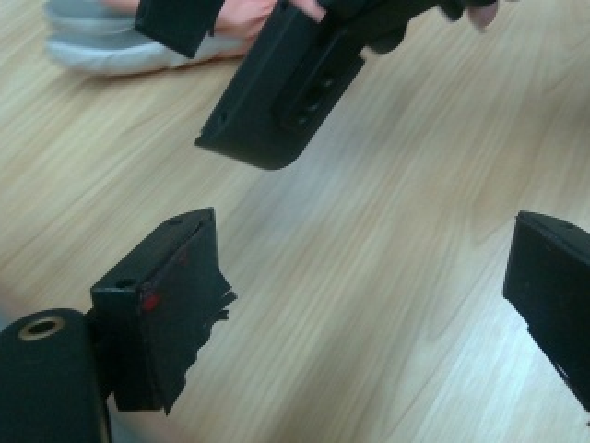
Along the viewing direction, how far away is the spot at pixel column 495, row 155? Use centimetres. A rough figure will do. Answer: Its depth is about 23 cm.
As seen in the photo, which lies farther from the camera: the spot at pixel column 360, row 331 or the grey glove seen at column 109, row 48? Answer: My answer is the grey glove seen at column 109, row 48.
Which is closer: the spot at pixel column 255, row 296, the spot at pixel column 358, row 144? Answer: It looks like the spot at pixel column 255, row 296 is nearer.
Give me the range from the camera to the spot at pixel column 65, row 63. Use centimetres. A rough figure will do. Answer: 27 cm or so.
how far away is the spot at pixel column 255, row 296 from the grey glove seen at column 109, row 48
Use centimetres. A rough figure will do. Answer: Approximately 19 cm.
